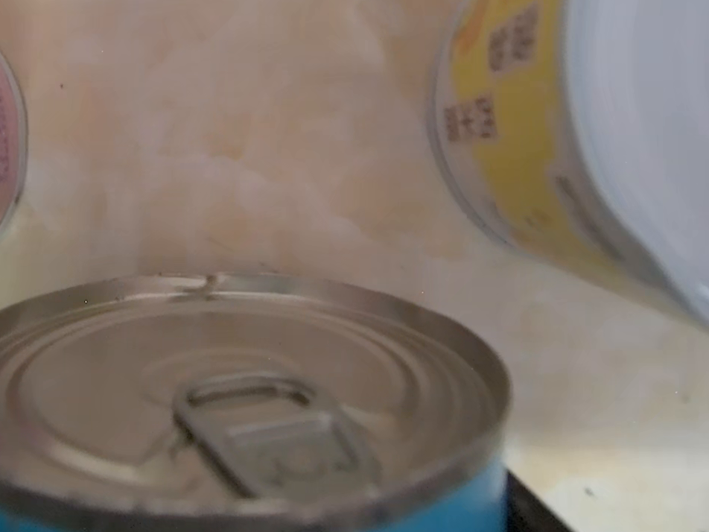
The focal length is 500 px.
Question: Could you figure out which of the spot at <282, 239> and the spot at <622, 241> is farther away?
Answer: The spot at <282, 239>.

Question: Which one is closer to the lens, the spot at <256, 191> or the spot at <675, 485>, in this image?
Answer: The spot at <256, 191>.

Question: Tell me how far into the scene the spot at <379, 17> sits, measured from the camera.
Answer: 4.7 in.

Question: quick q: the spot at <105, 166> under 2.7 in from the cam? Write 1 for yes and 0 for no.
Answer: 0

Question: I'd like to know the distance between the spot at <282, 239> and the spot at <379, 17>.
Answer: 2.2 in.

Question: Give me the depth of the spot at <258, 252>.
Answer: 5.0 in.

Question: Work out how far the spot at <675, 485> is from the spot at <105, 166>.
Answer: 5.9 in.

